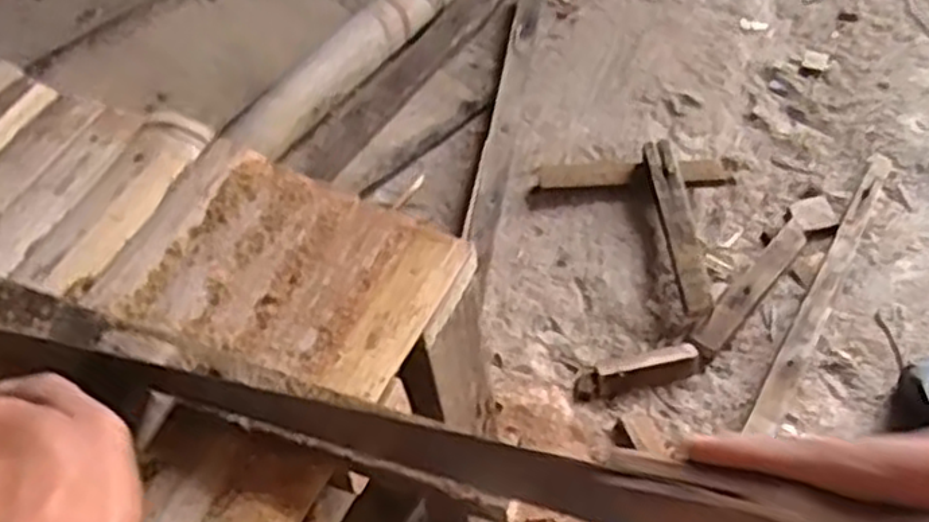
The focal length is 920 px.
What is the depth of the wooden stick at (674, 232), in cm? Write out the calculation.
Endpoints: (655, 139), (702, 320)
True span ~ 20.4 cm
Span in pixels = sqrt((702 - 655)**2 + (320 - 139)**2) = 187 px
Distance = focal length * true span / span in pixels = 920 * 20.4 / 187 = 100.4 cm
